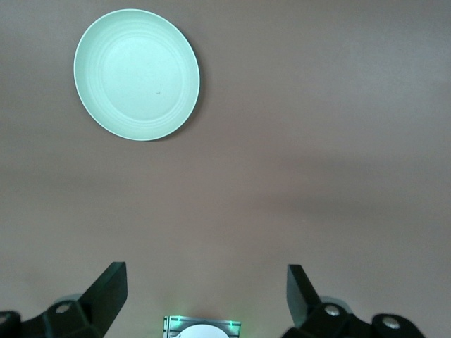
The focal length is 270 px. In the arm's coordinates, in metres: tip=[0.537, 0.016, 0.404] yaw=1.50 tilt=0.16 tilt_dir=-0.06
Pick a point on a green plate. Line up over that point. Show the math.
Green plate: pixel (137, 77)
Where the gripper would land: (219, 145)
Error right in the picture ≈ -0.152 m
Error up in the picture ≈ 0.134 m
Picture right, in the arm's axes = (cos(yaw), sin(yaw)) = (cos(1.50), sin(1.50)) = (0.071, 0.997)
Picture up, in the arm's axes = (-sin(yaw), cos(yaw)) = (-0.997, 0.071)
Move = error right · picture right + error up · picture up = -0.152 · (0.071, 0.997) + 0.134 · (-0.997, 0.071) = (-0.144, -0.142) m
Target = tip + move = (0.537, 0.016) + (-0.144, -0.142) = (0.393, -0.126) m
Length of the move = √((-0.144)² + (-0.142)²) = 0.202 m
Lined up to begin with (within 0.02 m)? 0.202 ≥ 0.02, so no
